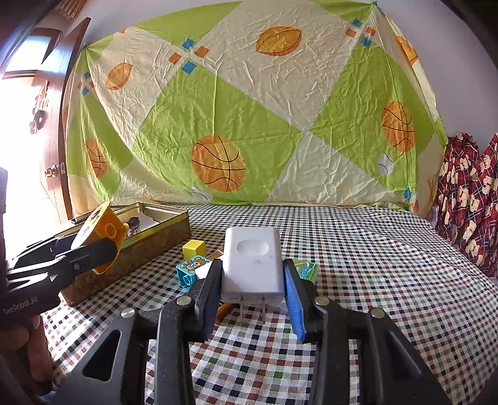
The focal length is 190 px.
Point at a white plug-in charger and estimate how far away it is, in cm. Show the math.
Location: (253, 279)
Edge pixels: (223, 266), (282, 267)
Size in the image = √((282 - 223)² + (267 - 266)²) = 59 px
Real size ≈ 3.5 cm
Distance from the camera = focal length × real size / size in the image = 190 × 3.5 / 59 = 11.3 cm
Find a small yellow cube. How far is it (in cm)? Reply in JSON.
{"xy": [194, 248], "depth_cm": 26.9}
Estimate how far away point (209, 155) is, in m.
0.503
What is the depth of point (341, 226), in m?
0.394
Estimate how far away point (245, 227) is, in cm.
12.7
